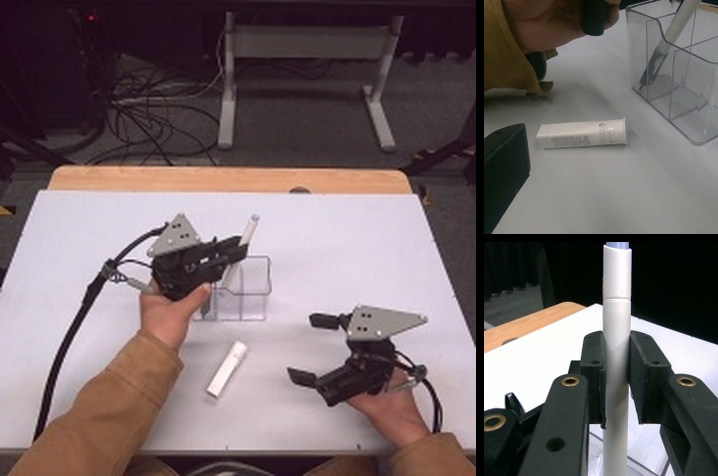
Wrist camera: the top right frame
Q1. Judging by the image, how wide do you think the tube at pixel (581, 134) is? Report lengths in inches. Leave out the unit.
A1. 1.0

Q2. which is nearer, the box at pixel (717, 73) or the tube at pixel (581, 134)
A2. box

Q3. Give me the longest visible dimension of the tube at pixel (581, 134). Report lengths in inches. Leave out the unit.
A3. 3.4

